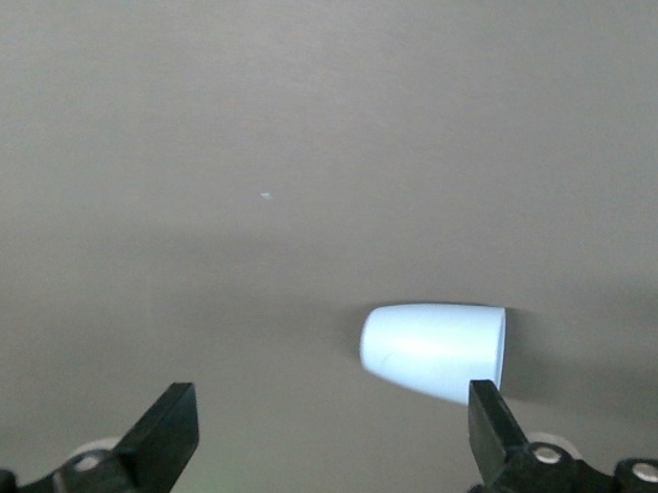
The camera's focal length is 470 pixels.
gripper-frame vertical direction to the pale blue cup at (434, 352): down
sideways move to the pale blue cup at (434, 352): right: 0.062 m
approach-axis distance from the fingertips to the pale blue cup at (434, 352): 0.177 m
